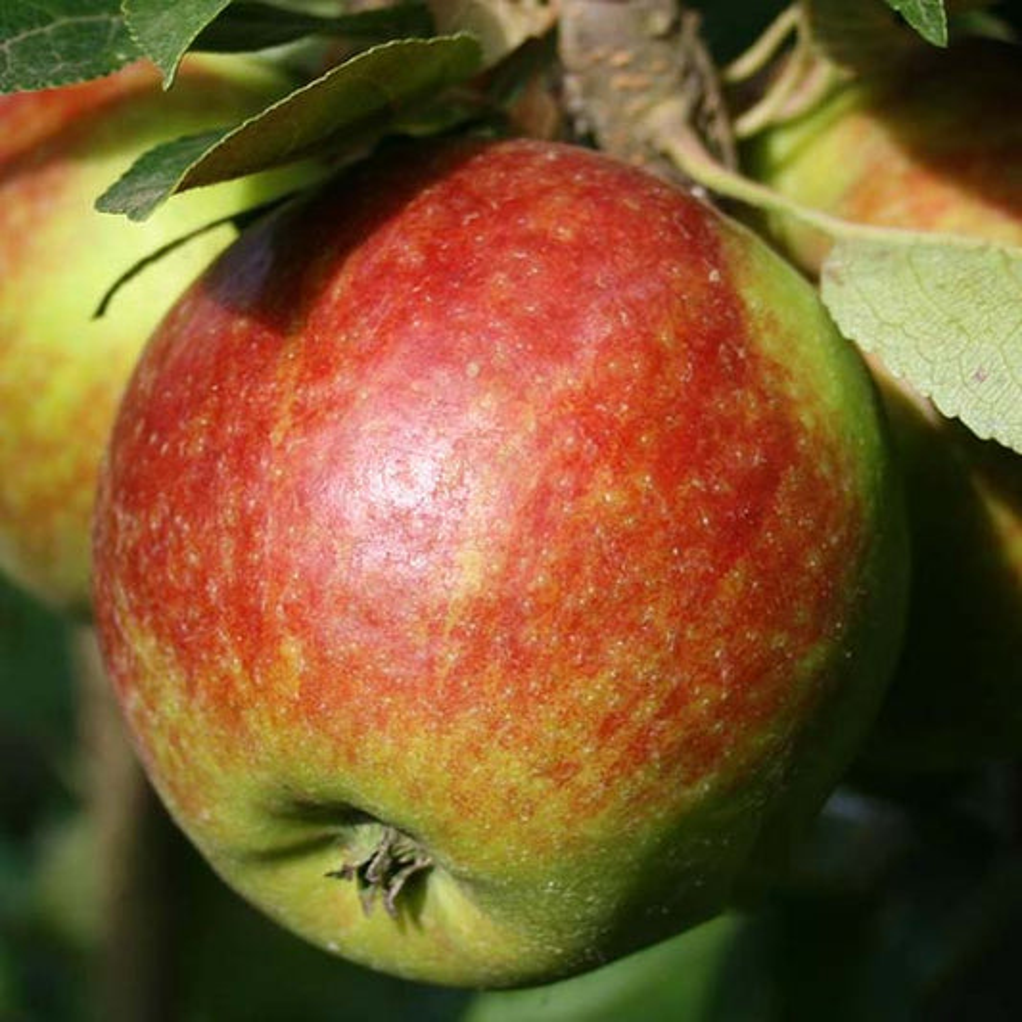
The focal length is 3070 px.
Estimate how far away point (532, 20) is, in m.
0.306
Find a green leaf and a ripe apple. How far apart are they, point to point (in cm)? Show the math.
Green leaf: pixel (300, 121), depth ≈ 27.7 cm
Ripe apple: pixel (497, 560), depth ≈ 26.1 cm
Gap across the image ≈ 4.3 cm
Depth gap = 27.7 - 26.1 = 1.6 cm
Distance = sqrt(gap across the image^2 + depth gap^2) = sqrt(4.3^2 + 1.6^2) = 4.6 cm
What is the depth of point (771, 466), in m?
0.270
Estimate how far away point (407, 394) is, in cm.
26.6
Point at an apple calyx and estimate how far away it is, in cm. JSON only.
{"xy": [386, 869], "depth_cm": 28.3}
